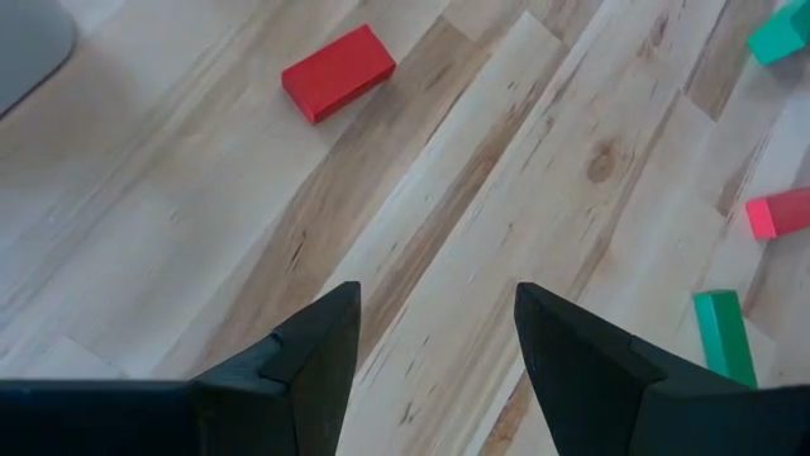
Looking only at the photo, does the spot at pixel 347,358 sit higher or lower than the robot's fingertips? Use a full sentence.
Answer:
The spot at pixel 347,358 is lower in the photo.
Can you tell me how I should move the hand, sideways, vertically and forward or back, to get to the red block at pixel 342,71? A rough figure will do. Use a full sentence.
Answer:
Getting the fingertips onto the red block at pixel 342,71 requires moving 48 mm to the left, 62 mm up and 156 mm forward.
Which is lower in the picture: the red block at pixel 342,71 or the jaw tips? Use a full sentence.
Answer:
The jaw tips are lower in the picture.
